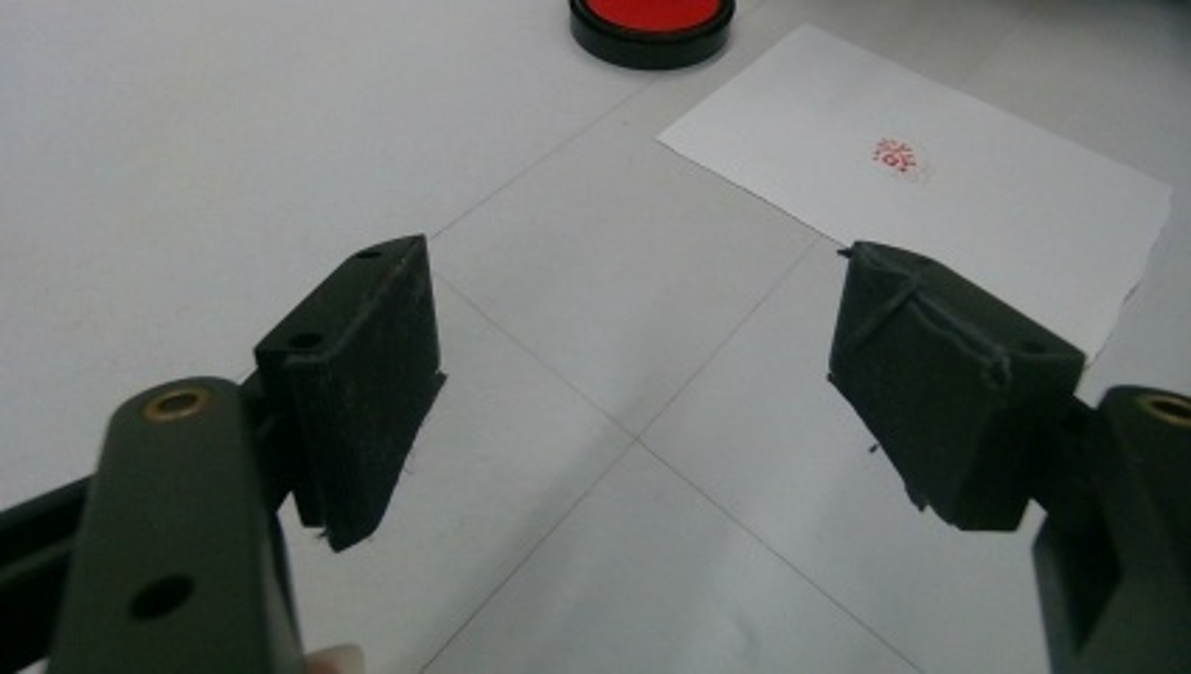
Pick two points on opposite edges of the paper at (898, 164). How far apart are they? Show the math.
Physical size ~ 15.5 cm
Edge pixels: (722, 84), (1141, 276)
Size in pixels = sqrt((1141 - 722)**2 + (276 - 84)**2) = 461 px
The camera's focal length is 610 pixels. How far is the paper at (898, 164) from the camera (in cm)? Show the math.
Depth = focal length * physical size / size in pixels = 610 * 15.5 / 461 = 20.5 cm
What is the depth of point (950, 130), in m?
0.228
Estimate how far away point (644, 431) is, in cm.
16.0
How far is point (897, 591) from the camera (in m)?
0.139
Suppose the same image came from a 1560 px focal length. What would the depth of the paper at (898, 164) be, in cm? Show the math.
Depth = focal length * physical size / size in pixels = 1560 * 15.5 / 461 = 52.5 cm
